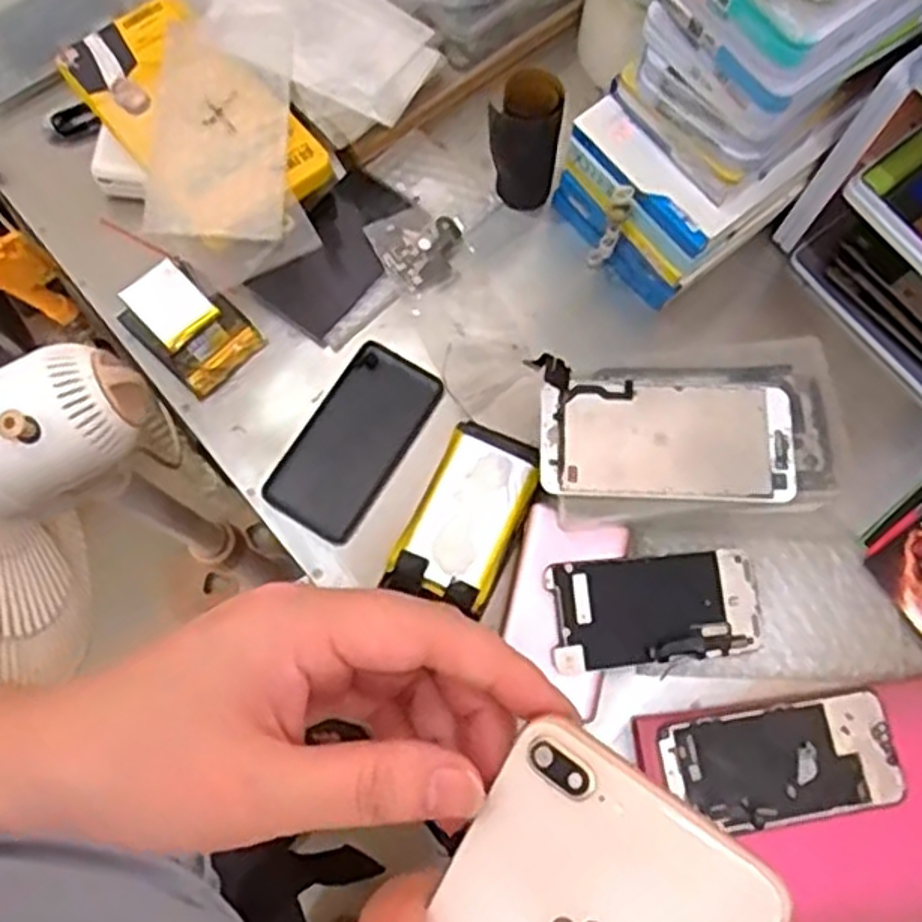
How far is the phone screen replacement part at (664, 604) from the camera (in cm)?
54.6
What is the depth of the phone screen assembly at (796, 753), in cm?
52.6
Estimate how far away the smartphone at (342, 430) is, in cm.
59.9
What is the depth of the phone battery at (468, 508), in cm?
55.6
